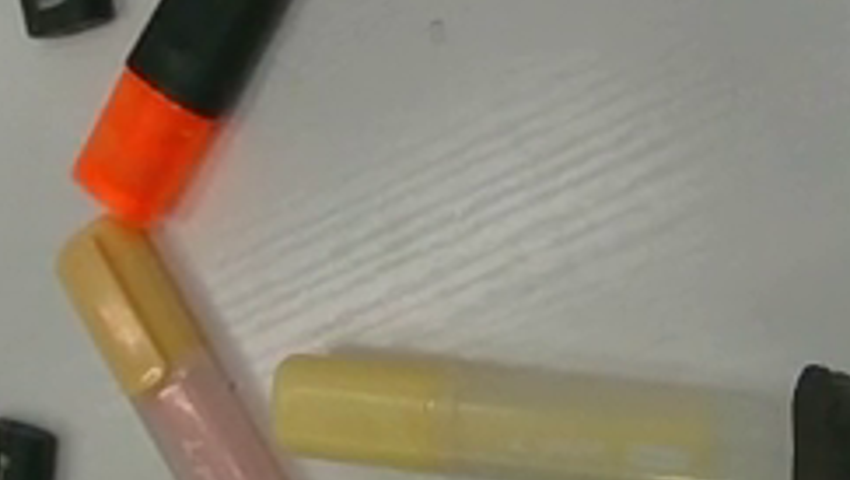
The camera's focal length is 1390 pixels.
Prompt: the depth at the pale pink pen at (131, 306)?
Response: 0.335 m

Prompt: What does the orange cap at (145, 148) measure across?
Response: 0.025 m

Prompt: What distance is there between the yellow highlighter at (690, 446) and the pale pink pen at (131, 306)?
Response: 0.138 m

Prompt: Estimate the distance between the camera and the orange cap at (145, 148).
Response: 0.332 m

